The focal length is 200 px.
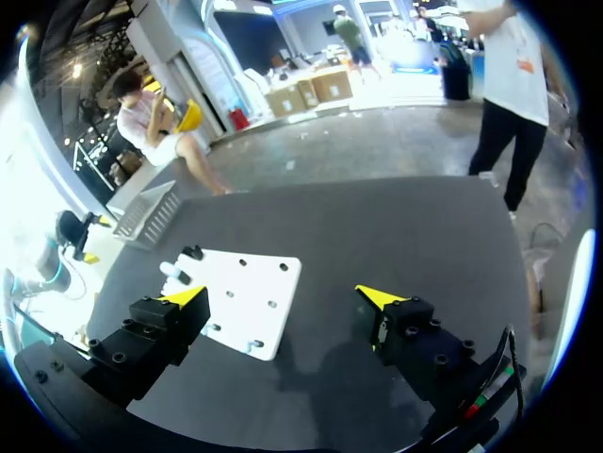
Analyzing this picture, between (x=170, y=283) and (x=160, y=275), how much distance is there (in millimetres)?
65

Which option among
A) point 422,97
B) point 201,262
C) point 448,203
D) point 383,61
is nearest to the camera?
point 448,203

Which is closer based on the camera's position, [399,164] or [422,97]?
[399,164]

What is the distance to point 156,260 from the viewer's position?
1.488 feet

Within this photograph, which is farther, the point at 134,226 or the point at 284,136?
the point at 284,136

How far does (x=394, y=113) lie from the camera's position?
1.937 meters

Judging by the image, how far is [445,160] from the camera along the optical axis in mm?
1197

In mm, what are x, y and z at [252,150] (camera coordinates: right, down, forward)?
(-509, -945, 2562)

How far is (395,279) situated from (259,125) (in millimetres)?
3211

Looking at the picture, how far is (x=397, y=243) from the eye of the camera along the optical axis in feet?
0.836

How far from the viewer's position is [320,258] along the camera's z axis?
0.292 m

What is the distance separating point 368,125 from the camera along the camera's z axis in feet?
6.313

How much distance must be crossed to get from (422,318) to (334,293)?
0.633 feet

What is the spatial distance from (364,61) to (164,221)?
3525mm

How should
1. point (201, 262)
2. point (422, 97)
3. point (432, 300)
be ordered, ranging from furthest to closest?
point (422, 97)
point (201, 262)
point (432, 300)

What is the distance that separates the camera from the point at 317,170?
170.7cm

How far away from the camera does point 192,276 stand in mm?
362

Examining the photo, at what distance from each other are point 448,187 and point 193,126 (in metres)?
1.393

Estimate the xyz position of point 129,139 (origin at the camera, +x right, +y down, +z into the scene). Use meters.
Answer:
(-1.031, -0.523, 0.896)

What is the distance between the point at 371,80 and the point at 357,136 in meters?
1.770

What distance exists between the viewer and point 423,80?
2.140 metres

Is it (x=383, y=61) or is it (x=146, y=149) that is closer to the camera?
(x=146, y=149)

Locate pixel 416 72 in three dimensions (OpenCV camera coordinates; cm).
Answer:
(235.1, -273.7, 233.8)
